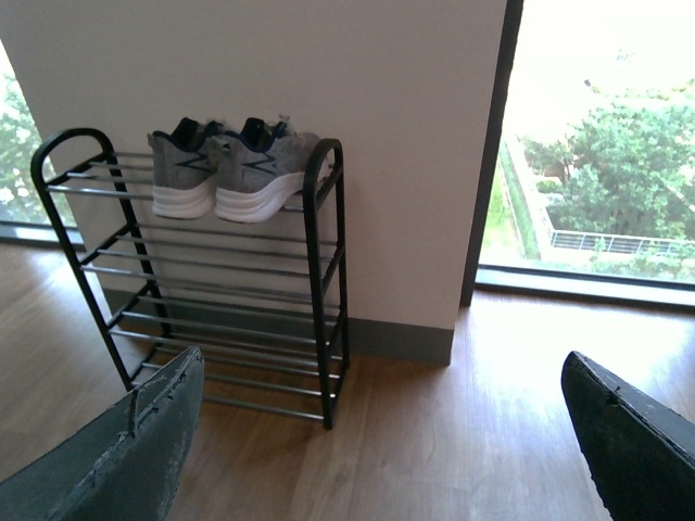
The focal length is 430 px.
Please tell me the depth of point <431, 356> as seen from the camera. Looks like 37.1 inches.
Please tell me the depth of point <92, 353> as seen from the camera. Looks like 42.7 inches.
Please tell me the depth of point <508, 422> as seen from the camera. Looks like 33.2 inches.
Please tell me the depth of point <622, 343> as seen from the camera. Looks like 40.8 inches.
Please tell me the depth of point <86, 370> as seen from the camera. Looks like 40.7 inches.
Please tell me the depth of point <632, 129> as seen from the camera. Looks like 39.9 inches.
